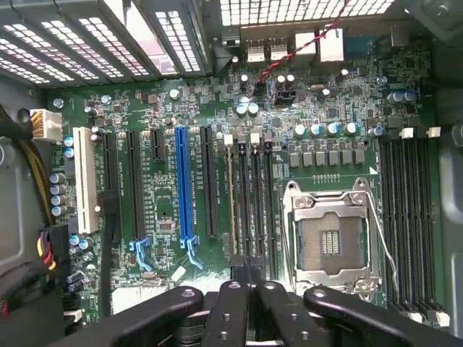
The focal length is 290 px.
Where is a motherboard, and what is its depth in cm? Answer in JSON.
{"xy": [302, 170], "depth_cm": 23.4}
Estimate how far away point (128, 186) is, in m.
0.24
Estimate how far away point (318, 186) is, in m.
0.23
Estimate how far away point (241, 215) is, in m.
0.23
